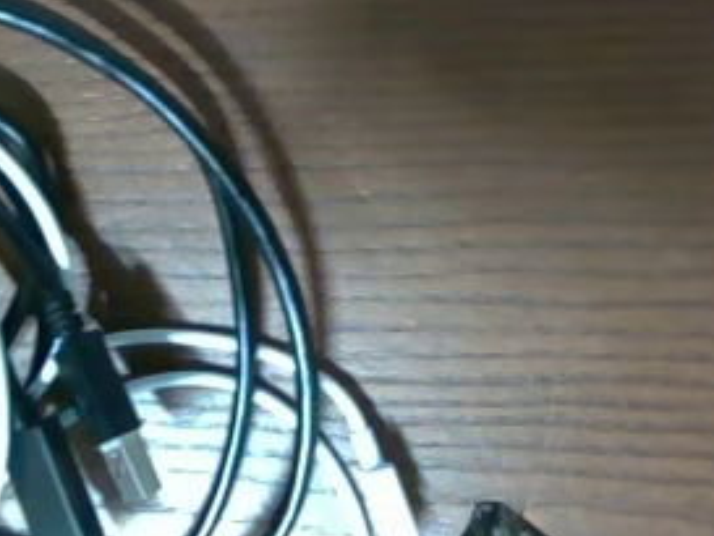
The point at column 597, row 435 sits 7 inches from the camera.
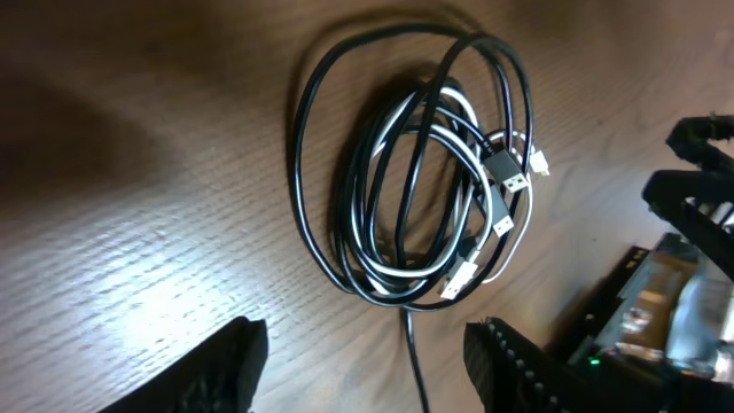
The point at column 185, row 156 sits 5 inches from the camera.
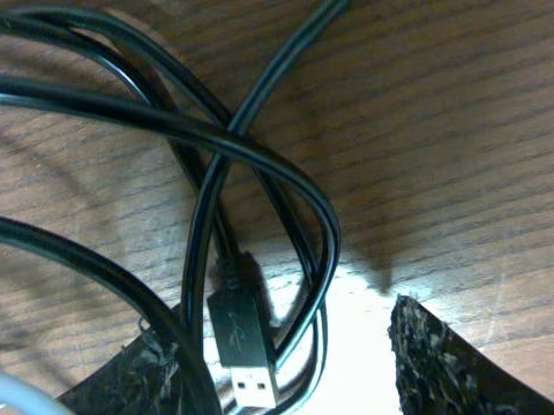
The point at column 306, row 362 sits 4 inches from the camera.
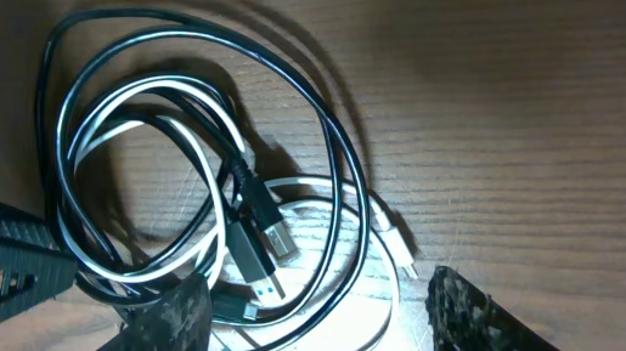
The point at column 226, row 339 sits 8 inches from the camera.
